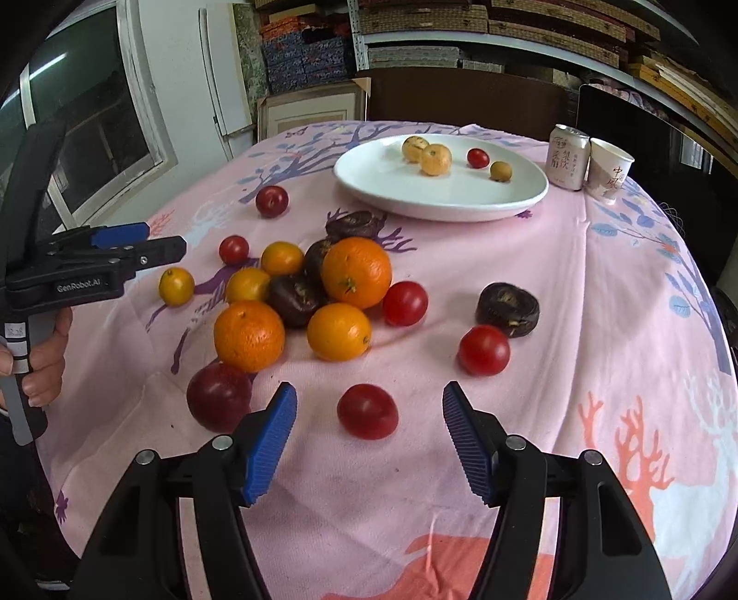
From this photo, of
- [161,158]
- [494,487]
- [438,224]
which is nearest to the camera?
[494,487]

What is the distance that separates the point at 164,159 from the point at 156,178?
123mm

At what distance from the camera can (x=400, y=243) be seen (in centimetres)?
24.2

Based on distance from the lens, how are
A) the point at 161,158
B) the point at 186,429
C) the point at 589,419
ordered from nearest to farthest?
the point at 589,419 → the point at 186,429 → the point at 161,158

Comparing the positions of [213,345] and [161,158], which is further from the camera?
[161,158]

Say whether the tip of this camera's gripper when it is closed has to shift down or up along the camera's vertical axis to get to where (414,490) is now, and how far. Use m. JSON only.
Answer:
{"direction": "down", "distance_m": 0.049}

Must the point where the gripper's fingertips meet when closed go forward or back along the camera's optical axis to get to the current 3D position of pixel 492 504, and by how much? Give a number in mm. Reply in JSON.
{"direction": "back", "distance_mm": 69}

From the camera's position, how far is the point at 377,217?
0.28 metres

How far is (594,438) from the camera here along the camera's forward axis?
116 millimetres

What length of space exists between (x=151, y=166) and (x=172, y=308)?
4.238 ft

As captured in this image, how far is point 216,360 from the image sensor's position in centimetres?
18.3

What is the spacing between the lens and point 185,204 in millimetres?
374

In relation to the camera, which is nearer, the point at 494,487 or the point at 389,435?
the point at 494,487

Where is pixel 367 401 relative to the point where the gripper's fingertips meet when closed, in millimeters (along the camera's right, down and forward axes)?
(-2, 4, 0)

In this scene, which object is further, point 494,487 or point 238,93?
point 238,93

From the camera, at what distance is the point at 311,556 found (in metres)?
0.10

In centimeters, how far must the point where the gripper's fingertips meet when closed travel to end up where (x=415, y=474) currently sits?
4.8

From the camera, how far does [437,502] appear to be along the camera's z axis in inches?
4.45

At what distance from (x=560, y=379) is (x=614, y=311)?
0.301 feet

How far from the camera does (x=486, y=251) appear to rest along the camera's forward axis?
227 millimetres

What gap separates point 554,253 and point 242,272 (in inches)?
10.49

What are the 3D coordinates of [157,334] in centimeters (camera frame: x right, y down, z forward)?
(-19.5, 1.8, 20.6)

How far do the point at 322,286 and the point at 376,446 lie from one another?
4.51 inches

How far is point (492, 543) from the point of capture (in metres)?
0.04

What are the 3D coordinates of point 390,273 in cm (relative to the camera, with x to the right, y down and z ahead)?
(1.2, -2.5, 17.4)

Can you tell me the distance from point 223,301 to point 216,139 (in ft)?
4.59

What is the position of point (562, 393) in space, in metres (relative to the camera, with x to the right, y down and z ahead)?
(0.115, 0.047, 0.138)
